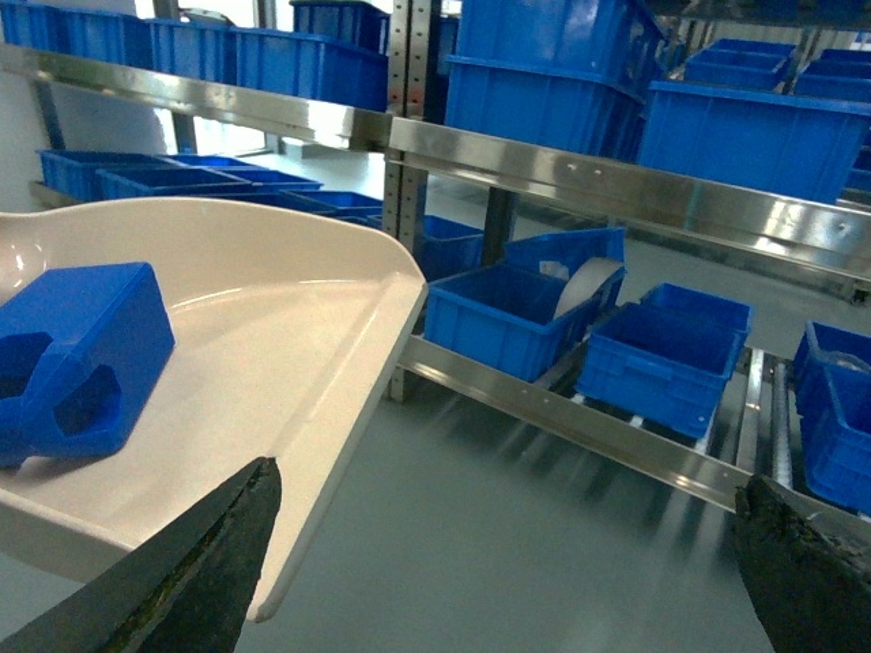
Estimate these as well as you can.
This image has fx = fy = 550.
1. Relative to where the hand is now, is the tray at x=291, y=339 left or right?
left
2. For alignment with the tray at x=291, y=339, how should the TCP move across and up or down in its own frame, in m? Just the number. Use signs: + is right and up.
[-0.094, -0.076]
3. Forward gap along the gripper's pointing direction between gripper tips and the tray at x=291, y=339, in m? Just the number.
0.174
